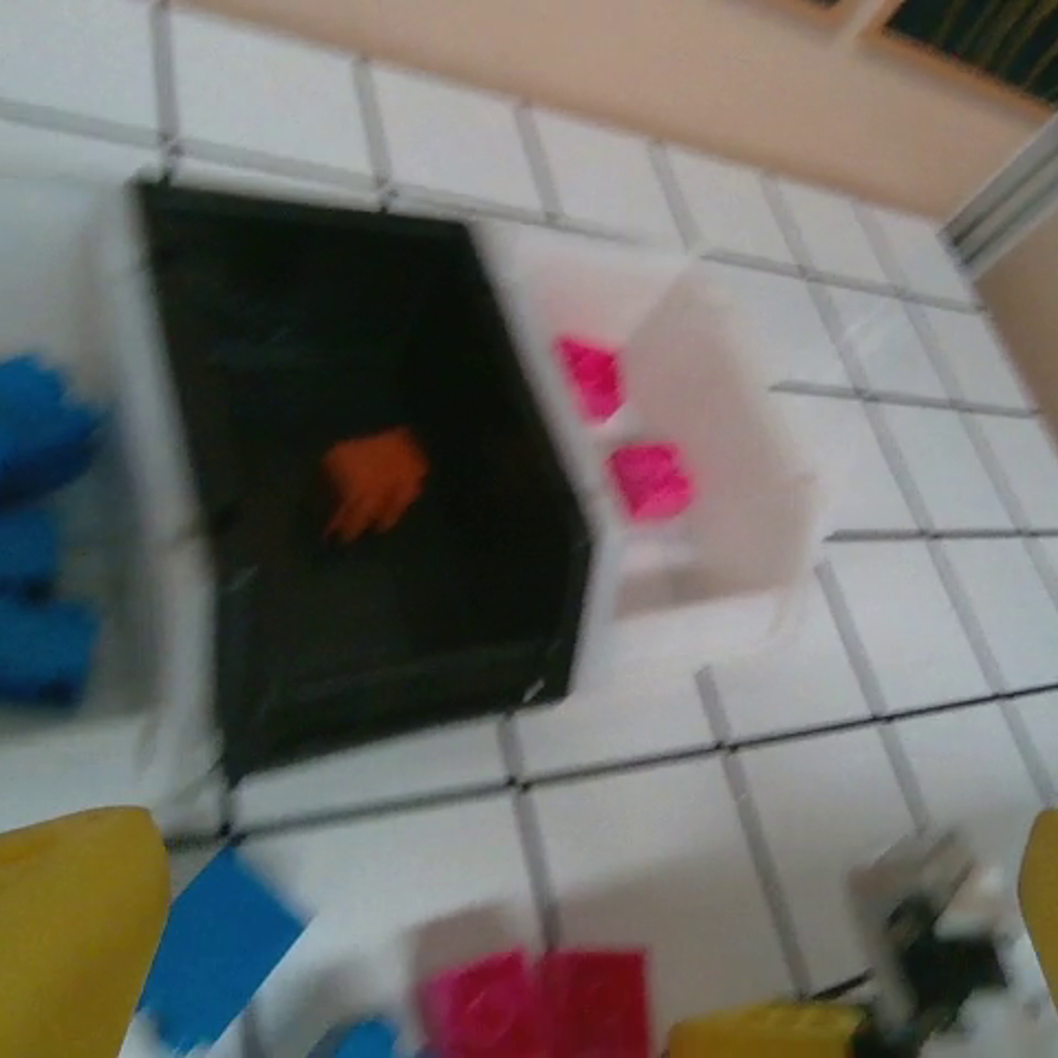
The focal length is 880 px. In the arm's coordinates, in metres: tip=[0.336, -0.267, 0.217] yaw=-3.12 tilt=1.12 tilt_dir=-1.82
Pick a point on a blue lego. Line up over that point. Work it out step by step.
Blue lego: pixel (232, 926)
Going straight down, the gripper lands at: (251, 999)
Offset right in the picture ≈ -0.009 m
Offset up in the picture ≈ 0.017 m
Picture right, in the arm's axes = (cos(yaw), sin(yaw)) = (cos(-3.12), sin(-3.12)) = (-1.000, -0.022)
Picture up, in the arm's axes = (-sin(yaw), cos(yaw)) = (0.022, -1.000)
Move = offset right × picture right + offset up × picture up = -0.009 × (-1.000, -0.022) + 0.017 × (0.022, -1.000) = (0.009, -0.017) m
Goal = tip + move = (0.336, -0.267) + (0.009, -0.017) = (0.345, -0.284) m
Length of the move = √(0.009² + (-0.017)²) = 0.019 m
Lined up before the move (within 0.02 m)? 0.019 < 0.02, so yes
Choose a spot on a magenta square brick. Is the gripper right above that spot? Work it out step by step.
Magenta square brick: pixel (594, 990)
Going straight down, the gripper lands at: (251, 999)
Offset right in the picture ≈ 0.106 m
Offset up in the picture ≈ 0.009 m
Picture right, in the arm's axes = (cos(yaw), sin(yaw)) = (cos(-3.12), sin(-3.12)) = (-1.000, -0.022)
Picture up, in the arm's axes = (-sin(yaw), cos(yaw)) = (0.022, -1.000)
Move = offset right × picture right + offset up × picture up = 0.106 × (-1.000, -0.022) + 0.009 × (0.022, -1.000) = (-0.106, -0.011) m
Goal = tip + move = (0.336, -0.267) + (-0.106, -0.011) = (0.230, -0.278) m
Length of the move = √((-0.106)² + (-0.011)²) = 0.107 m
Lined up (within 0.02 m)? 0.107 ≥ 0.02, so no
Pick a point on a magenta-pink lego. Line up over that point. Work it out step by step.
Magenta-pink lego: pixel (653, 483)
Going straight down, the gripper lands at: (251, 999)
Offset right in the picture ≈ 0.133 m
Offset up in the picture ≈ 0.214 m
Picture right, in the arm's axes = (cos(yaw), sin(yaw)) = (cos(-3.12), sin(-3.12)) = (-1.000, -0.022)
Picture up, in the arm's axes = (-sin(yaw), cos(yaw)) = (0.022, -1.000)
Move = offset right × picture right + offset up × picture up = 0.133 × (-1.000, -0.022) + 0.214 × (0.022, -1.000) = (-0.128, -0.217) m
Goal = tip + move = (0.336, -0.267) + (-0.128, -0.217) = (0.208, -0.484) m
Length of the move = √((-0.128)² + (-0.217)²) = 0.252 m
Lined up before the move (within 0.02 m)? 0.252 ≥ 0.02, so no
